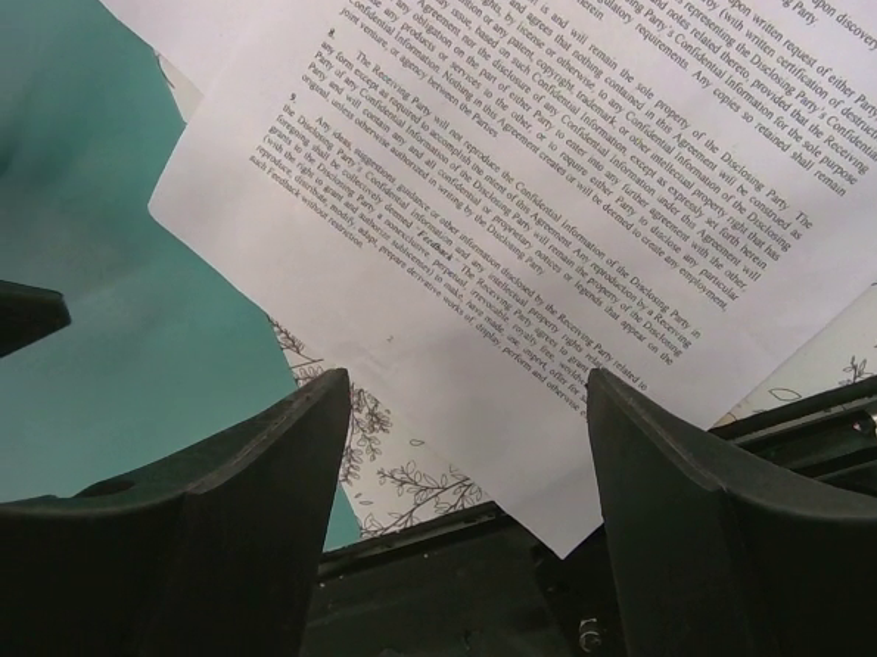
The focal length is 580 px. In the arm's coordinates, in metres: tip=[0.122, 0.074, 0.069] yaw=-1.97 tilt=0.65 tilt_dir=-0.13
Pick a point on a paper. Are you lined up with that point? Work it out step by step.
Paper: pixel (187, 2)
Where the gripper would land if it went straight down: (503, 322)
Error right in the image: about -0.112 m
Error up in the image: about 0.110 m
Image right, in the arm's axes = (cos(yaw), sin(yaw)) = (cos(-1.97), sin(-1.97)) = (-0.389, -0.921)
Image up, in the arm's axes = (-sin(yaw), cos(yaw)) = (0.921, -0.389)
Move = error right * image right + error up * image up = -0.112 * (-0.389, -0.921) + 0.110 * (0.921, -0.389) = (0.145, 0.060) m
Target = tip + move = (0.122, 0.074) + (0.145, 0.060) = (0.267, 0.134) m
Distance to move = sqrt(0.145^2 + 0.060^2) = 0.157 m
Lined up (within 0.02 m)? 0.157 >= 0.02, so no
